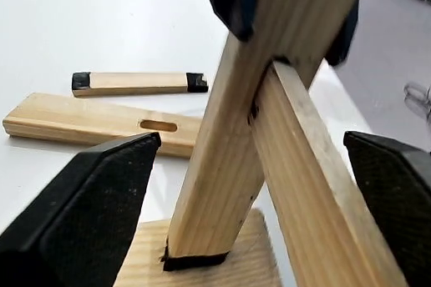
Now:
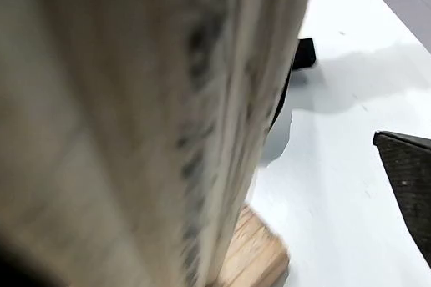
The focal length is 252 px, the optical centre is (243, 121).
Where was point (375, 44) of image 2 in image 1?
hidden
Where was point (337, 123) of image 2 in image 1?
hidden
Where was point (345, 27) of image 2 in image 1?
hidden
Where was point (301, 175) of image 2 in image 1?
hidden
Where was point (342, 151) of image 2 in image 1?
hidden
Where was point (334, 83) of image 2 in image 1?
hidden
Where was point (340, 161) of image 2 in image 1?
hidden
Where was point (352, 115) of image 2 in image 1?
hidden
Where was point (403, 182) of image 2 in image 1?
on the gripper
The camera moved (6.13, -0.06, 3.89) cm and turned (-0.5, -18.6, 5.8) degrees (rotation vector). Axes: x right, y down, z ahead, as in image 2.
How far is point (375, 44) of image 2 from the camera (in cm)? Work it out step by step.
In image 1: hidden, so can't triangulate
Depth by eye ~ 29.8 cm
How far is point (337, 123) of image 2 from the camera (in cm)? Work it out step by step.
In image 1: hidden, so can't triangulate
Depth by eye ~ 21.3 cm
